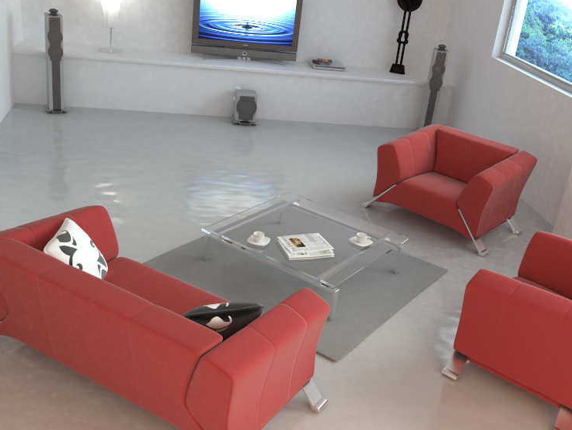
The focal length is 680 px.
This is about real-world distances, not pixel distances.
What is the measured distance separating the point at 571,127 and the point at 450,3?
3494 mm

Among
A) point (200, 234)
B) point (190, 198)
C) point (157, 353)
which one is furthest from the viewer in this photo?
point (190, 198)

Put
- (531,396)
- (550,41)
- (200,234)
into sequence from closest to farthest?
1. (531,396)
2. (200,234)
3. (550,41)

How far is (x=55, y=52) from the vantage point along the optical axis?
7778 millimetres

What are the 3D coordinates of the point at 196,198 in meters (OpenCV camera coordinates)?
(-0.81, -0.16, 6.27)

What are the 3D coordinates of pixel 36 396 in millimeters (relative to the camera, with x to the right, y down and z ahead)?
(-1321, 960, 3651)

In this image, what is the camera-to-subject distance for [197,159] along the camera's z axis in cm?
720

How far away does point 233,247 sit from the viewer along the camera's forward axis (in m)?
4.97

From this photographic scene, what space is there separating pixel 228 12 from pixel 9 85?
9.01ft

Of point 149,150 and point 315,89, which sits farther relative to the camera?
point 315,89

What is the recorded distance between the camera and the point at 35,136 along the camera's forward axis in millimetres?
7297

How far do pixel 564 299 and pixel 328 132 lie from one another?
16.9 ft

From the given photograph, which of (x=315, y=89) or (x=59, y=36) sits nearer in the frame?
(x=59, y=36)

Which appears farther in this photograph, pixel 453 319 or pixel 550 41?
pixel 550 41

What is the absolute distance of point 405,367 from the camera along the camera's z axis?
4239 mm

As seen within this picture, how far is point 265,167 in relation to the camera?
23.7 feet

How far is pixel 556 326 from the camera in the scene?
146 inches

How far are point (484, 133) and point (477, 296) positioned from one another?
4518 millimetres

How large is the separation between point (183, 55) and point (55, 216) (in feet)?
16.7

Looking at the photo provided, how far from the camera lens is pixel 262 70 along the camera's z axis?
8.51 meters

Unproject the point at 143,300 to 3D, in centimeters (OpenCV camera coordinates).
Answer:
(-68, 41, 327)

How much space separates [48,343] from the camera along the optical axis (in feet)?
11.9

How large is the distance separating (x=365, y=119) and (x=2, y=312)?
617cm
